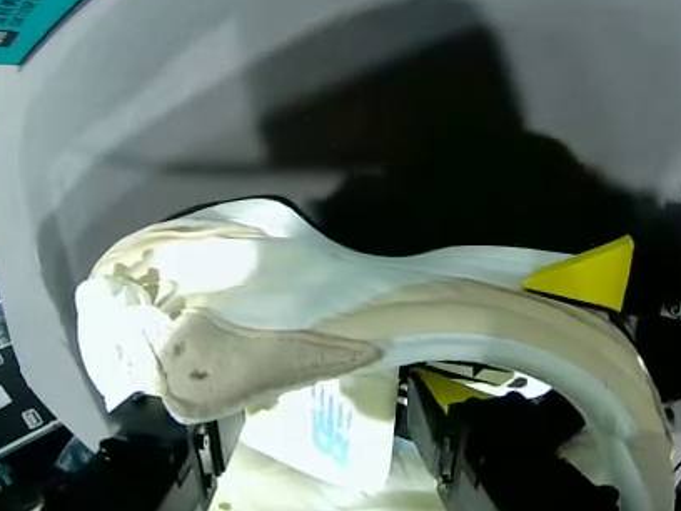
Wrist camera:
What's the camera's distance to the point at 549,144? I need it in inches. 4.7 in
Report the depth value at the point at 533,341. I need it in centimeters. 7.2 cm
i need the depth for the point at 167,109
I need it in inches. 7.5 in
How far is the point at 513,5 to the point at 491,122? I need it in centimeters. 5.7 cm
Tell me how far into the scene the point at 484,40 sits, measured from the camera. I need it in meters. 0.120 m
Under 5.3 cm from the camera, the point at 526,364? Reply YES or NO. NO
